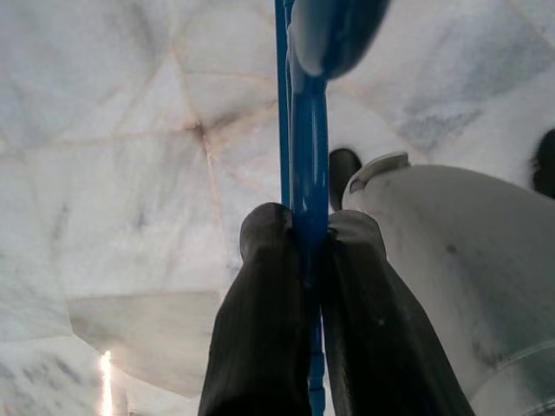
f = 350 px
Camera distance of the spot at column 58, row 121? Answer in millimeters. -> about 635 mm
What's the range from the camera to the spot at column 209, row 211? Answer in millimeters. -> about 654 mm
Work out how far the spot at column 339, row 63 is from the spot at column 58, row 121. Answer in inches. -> about 28.1 in
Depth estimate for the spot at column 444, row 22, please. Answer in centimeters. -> about 54.5 cm
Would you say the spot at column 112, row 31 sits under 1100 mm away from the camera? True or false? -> true
